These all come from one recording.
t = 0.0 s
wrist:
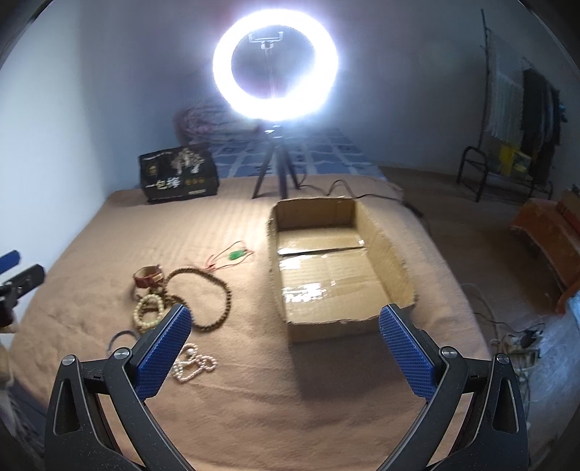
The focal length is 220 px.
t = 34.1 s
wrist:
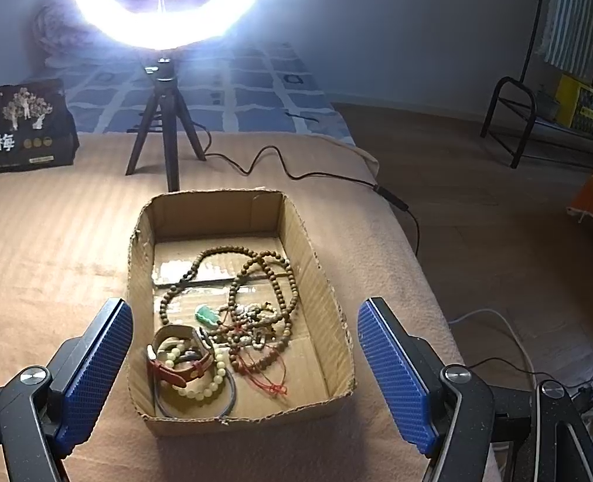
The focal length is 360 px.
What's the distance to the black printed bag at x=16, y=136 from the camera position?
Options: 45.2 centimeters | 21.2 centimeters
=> 45.2 centimeters
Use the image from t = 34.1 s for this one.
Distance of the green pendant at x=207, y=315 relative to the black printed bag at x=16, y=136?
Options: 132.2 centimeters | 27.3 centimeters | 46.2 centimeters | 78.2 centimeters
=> 46.2 centimeters
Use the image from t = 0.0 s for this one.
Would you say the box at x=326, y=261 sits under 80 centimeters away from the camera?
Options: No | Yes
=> Yes
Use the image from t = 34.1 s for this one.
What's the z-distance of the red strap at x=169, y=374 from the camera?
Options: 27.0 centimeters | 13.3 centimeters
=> 27.0 centimeters
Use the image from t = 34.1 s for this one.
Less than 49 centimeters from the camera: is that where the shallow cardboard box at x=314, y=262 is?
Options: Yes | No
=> Yes
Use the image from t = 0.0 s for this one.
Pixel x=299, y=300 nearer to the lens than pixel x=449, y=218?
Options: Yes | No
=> Yes
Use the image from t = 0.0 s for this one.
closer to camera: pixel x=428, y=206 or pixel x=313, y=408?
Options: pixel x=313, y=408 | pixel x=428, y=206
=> pixel x=313, y=408
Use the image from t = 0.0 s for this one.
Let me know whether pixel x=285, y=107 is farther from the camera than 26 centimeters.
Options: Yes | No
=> Yes
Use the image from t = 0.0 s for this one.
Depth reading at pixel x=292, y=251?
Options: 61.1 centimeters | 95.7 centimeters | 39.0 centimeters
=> 39.0 centimeters
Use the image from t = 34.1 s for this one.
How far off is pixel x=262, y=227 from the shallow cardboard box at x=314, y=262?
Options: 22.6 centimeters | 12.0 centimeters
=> 12.0 centimeters
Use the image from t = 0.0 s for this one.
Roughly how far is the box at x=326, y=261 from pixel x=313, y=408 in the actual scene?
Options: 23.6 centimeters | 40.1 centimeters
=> 23.6 centimeters
